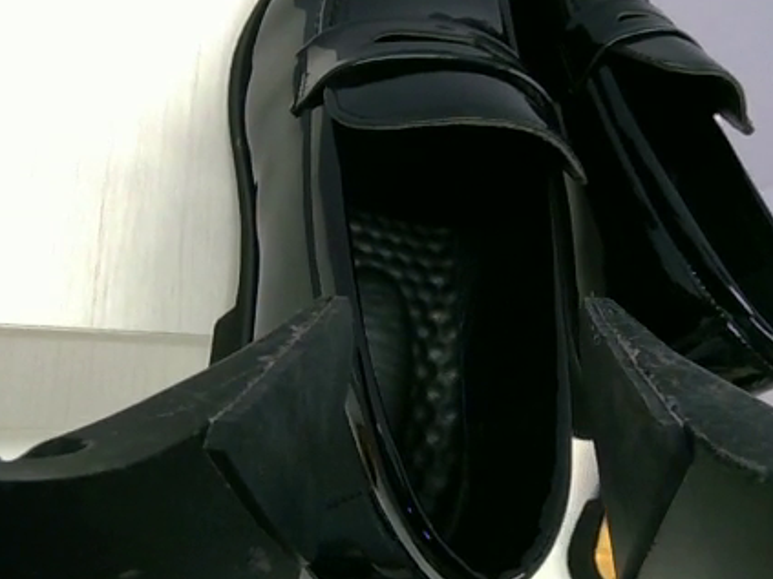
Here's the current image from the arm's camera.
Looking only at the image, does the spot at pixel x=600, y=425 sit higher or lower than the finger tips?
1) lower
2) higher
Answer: 1
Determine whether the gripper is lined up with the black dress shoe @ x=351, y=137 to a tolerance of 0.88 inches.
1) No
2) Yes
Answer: 1
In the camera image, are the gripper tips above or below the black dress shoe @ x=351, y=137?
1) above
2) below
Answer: 2
